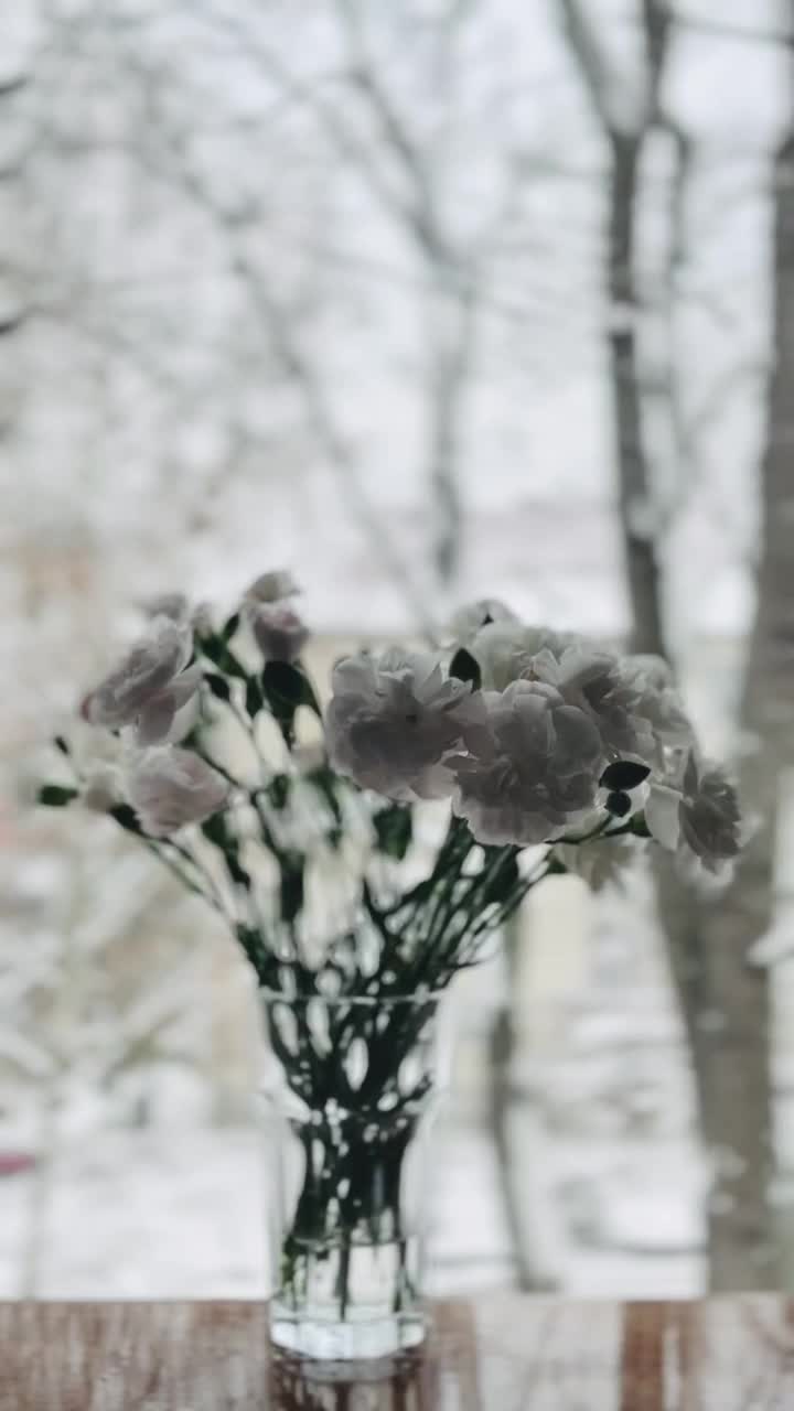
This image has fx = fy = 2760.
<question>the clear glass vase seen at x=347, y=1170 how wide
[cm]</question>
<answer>7.6 cm</answer>
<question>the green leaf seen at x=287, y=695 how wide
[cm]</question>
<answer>2.2 cm</answer>
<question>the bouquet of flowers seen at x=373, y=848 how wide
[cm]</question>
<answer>33.7 cm</answer>
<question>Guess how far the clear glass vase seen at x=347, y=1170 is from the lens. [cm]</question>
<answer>129.8 cm</answer>
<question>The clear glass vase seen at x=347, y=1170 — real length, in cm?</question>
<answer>17.1 cm</answer>
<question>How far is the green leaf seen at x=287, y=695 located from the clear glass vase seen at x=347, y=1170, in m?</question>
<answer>0.228 m</answer>
